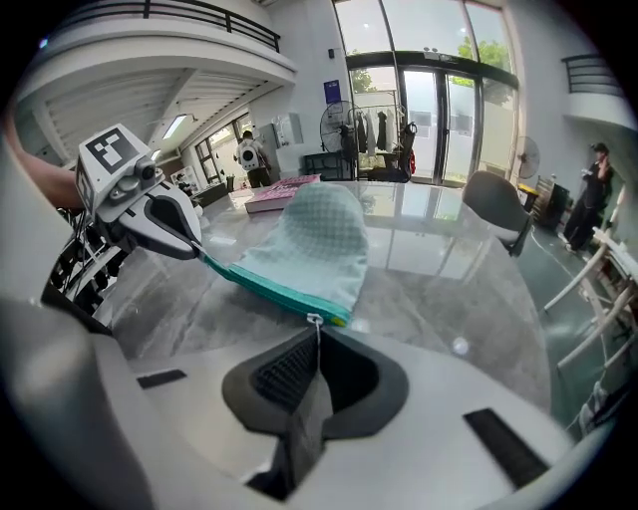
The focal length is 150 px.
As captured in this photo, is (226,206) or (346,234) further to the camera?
(226,206)

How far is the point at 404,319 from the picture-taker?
113mm

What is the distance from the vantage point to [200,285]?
0.599 feet

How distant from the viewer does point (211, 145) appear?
3868 millimetres

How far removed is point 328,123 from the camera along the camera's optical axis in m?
2.419

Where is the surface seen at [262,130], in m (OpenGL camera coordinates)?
(-1.201, 2.595, -2.587)

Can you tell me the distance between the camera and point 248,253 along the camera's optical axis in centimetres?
18.1

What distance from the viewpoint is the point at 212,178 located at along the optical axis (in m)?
4.750

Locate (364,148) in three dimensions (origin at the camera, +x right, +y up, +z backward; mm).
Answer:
(811, 1850, -2320)

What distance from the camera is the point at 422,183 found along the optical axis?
8.879 feet

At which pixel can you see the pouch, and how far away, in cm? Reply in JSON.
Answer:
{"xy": [322, 239], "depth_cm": 18.5}

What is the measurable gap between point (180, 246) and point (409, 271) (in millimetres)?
262

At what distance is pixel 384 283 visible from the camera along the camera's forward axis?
0.147 metres

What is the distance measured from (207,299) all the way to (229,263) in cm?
6.7

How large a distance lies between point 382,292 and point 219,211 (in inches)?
21.89

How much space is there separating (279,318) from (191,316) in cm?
11.7
